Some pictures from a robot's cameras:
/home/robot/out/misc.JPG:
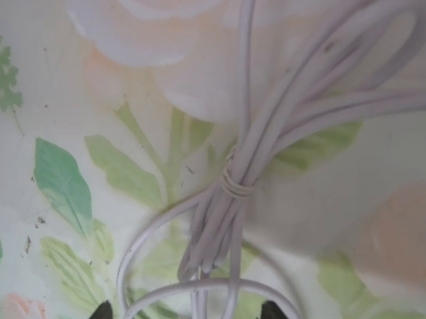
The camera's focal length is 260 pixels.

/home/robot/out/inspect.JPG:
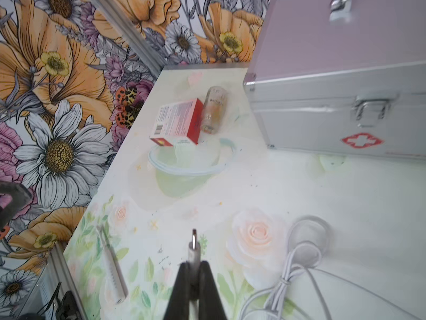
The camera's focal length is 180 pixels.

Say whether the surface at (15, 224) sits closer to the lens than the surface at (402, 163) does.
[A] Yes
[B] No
[B]
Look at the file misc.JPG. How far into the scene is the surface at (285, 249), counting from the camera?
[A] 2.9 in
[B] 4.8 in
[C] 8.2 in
[B]
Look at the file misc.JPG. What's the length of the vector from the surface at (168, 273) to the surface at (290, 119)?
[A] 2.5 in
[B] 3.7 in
[B]
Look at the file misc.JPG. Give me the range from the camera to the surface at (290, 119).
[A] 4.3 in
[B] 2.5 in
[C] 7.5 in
[A]
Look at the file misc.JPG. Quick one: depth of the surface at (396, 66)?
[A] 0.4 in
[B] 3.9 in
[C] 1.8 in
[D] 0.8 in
[B]
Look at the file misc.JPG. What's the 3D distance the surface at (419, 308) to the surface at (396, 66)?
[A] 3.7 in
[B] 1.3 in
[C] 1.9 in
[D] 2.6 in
[A]
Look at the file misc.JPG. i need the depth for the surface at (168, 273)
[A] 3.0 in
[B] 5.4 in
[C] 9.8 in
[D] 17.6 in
[B]
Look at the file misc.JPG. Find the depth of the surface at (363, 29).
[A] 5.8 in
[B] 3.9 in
[B]
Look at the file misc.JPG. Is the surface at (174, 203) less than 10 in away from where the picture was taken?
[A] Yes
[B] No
[A]
